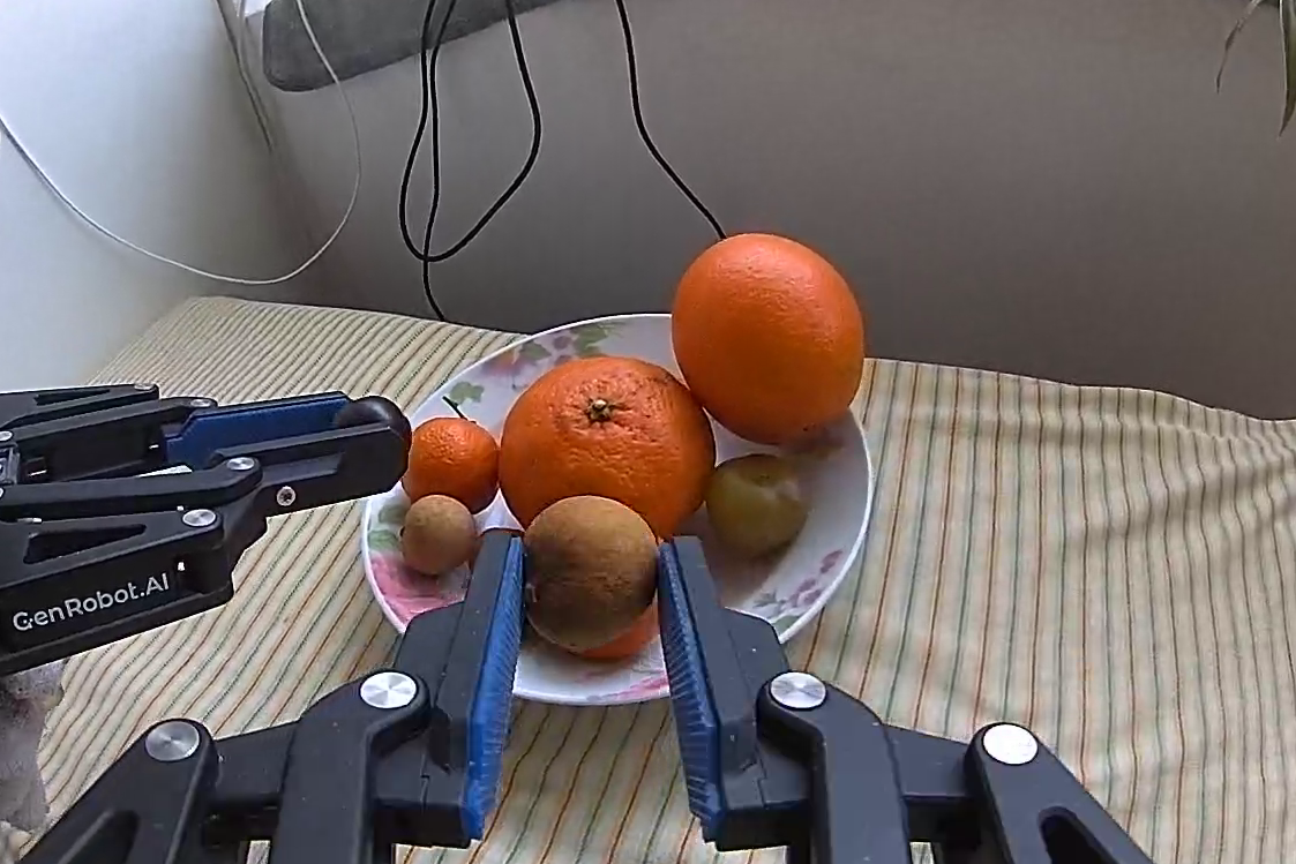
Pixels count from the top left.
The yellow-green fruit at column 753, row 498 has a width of 3.1 centimeters.
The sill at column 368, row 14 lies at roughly 45.3 centimeters from the camera.
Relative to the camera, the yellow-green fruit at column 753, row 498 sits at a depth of 21.1 centimeters.
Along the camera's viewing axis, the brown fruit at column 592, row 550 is 11.6 centimeters out.
